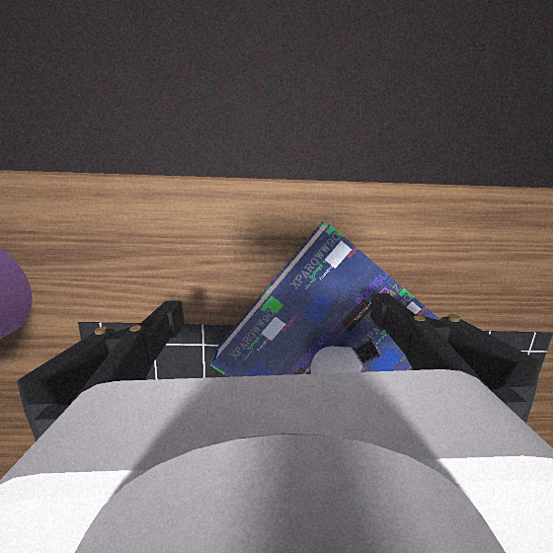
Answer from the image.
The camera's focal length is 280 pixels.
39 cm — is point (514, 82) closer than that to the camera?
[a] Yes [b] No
b
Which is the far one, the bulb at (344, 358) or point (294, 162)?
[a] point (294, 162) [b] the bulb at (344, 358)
a
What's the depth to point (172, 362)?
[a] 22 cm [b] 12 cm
a
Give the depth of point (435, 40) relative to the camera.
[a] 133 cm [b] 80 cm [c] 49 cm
b
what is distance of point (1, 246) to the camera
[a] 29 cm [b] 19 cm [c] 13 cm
b
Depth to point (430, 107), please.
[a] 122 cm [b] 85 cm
b
